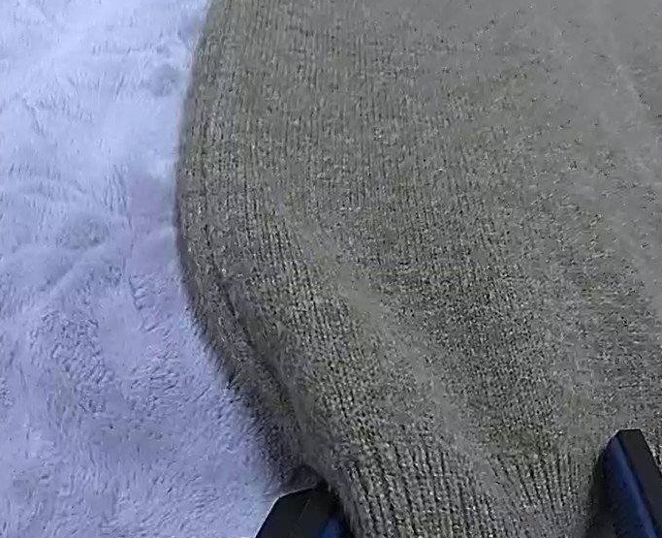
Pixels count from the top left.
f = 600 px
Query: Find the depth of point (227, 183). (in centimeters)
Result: ~12.1 cm
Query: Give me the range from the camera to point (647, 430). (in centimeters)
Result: ~11.1 cm
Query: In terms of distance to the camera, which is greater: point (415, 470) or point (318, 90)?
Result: point (318, 90)
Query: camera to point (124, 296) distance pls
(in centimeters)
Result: ~10.8 cm
